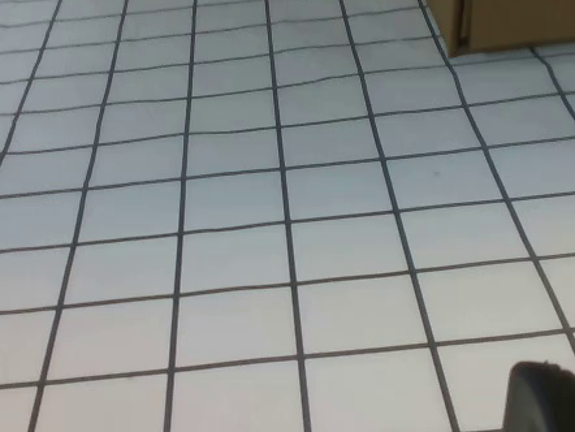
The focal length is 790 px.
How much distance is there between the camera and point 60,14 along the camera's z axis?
510 mm

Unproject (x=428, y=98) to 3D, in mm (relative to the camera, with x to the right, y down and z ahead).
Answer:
(70, -59, 400)

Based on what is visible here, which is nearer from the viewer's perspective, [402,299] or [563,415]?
[563,415]

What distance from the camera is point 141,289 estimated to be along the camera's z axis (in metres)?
0.31

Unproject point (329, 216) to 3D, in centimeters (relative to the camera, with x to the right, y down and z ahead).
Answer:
(1.8, 0.0, 33.6)

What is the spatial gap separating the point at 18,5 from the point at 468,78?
0.988ft

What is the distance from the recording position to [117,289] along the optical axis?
0.31 m

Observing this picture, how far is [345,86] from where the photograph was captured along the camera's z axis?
41.5 centimetres

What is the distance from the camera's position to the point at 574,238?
31.5 cm

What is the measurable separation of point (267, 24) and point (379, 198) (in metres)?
0.18

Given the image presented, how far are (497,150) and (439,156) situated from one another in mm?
26

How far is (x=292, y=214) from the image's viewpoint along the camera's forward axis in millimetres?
339

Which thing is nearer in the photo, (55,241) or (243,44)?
(55,241)

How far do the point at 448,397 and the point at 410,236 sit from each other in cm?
8.1

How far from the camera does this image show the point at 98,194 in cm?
36.0

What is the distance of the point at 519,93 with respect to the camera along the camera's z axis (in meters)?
0.40

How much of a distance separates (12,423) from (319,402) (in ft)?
0.34

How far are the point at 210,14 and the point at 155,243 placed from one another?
0.691ft

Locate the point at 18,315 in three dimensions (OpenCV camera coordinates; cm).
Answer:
(-10.4, 3.9, 30.3)

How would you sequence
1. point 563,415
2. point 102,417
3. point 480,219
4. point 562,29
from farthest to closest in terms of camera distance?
point 562,29 > point 480,219 > point 102,417 > point 563,415

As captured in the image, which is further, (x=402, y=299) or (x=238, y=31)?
(x=238, y=31)

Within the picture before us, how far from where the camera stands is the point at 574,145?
362 millimetres

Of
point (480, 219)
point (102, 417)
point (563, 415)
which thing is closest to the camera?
point (563, 415)
